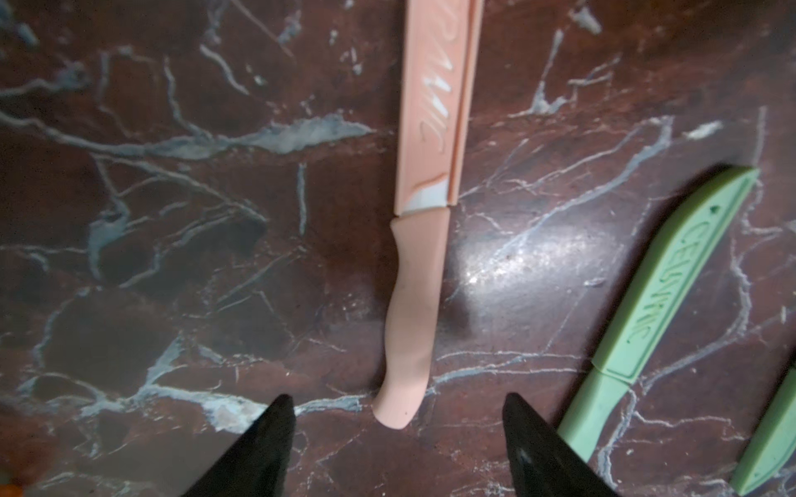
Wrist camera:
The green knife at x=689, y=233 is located 12 centimetres from the end effector's fingertips.
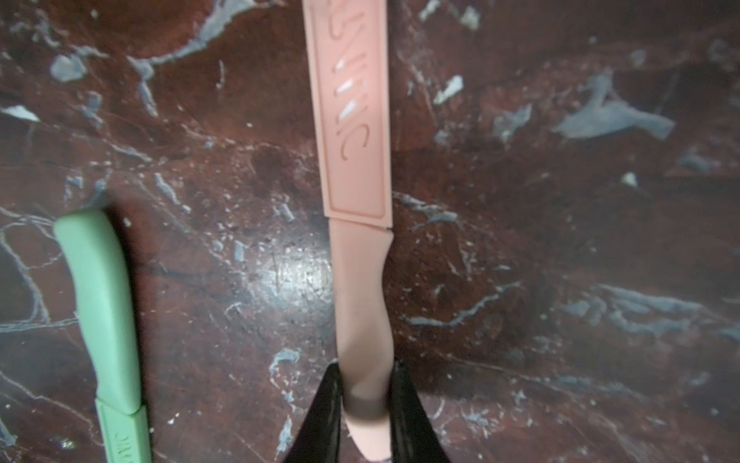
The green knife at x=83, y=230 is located 11 centimetres from the end effector's fingertips.
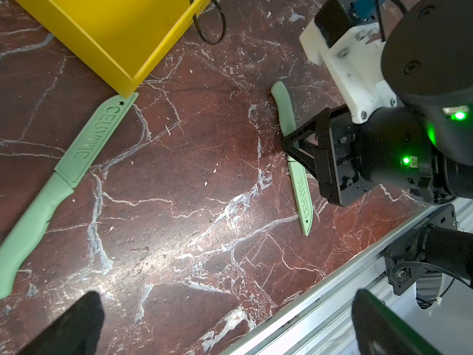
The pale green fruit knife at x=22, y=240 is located 17 centimetres from the end effector's fingertips.
